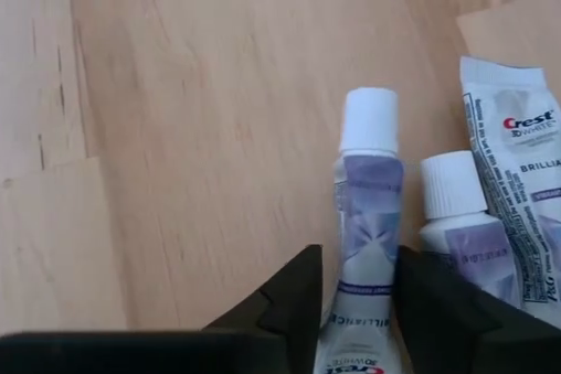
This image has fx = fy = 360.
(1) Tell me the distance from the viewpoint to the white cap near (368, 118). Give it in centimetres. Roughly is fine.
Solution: ~9cm
